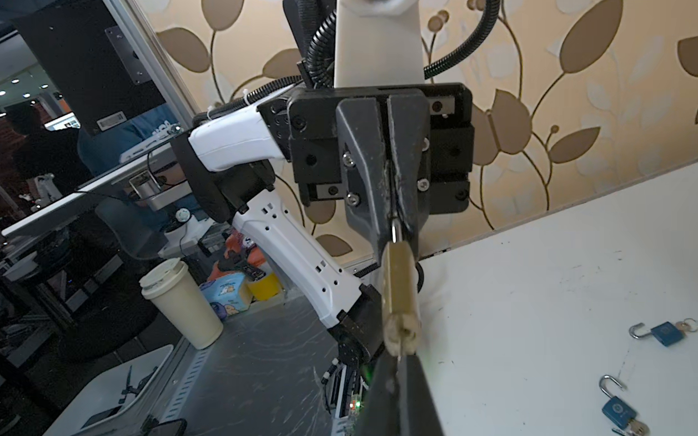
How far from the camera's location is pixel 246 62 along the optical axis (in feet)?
2.358

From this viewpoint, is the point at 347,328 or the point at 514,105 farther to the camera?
the point at 514,105

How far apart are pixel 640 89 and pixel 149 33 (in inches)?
37.23

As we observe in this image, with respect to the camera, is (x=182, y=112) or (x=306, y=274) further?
(x=182, y=112)

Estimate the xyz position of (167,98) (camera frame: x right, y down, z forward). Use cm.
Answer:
(-34.5, -22.3, 75.7)

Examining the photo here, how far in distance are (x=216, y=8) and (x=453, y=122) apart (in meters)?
0.639

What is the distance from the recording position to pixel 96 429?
0.871m

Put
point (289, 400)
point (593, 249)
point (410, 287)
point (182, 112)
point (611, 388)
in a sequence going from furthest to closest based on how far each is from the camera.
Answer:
point (182, 112) → point (289, 400) → point (593, 249) → point (611, 388) → point (410, 287)

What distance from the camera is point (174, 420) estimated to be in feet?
2.503

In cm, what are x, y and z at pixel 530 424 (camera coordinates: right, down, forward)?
(22.2, 23.2, 46.2)

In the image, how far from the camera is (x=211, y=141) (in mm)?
445

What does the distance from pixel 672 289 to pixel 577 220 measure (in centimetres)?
20.7

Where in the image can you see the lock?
(398, 295)

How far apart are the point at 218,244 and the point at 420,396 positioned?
55.26 inches

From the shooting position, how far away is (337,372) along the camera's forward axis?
2.151ft

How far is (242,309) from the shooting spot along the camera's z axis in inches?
37.96

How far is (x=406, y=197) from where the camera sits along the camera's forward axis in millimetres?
146

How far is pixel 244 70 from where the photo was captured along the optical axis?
2.388 ft
